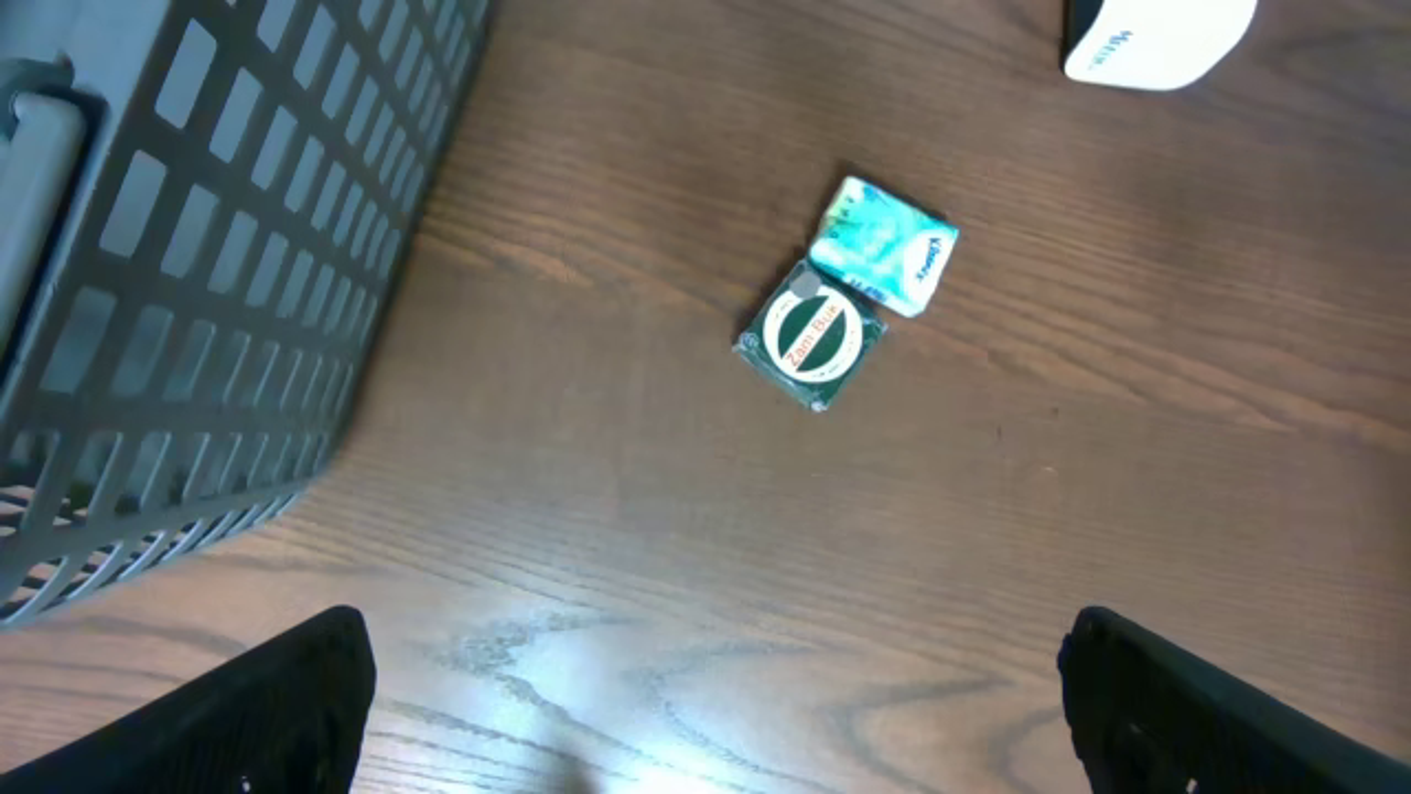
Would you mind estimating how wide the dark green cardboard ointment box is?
6.2 cm
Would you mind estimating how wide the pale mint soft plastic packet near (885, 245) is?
7.3 cm
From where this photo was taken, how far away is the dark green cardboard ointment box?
40.0 cm
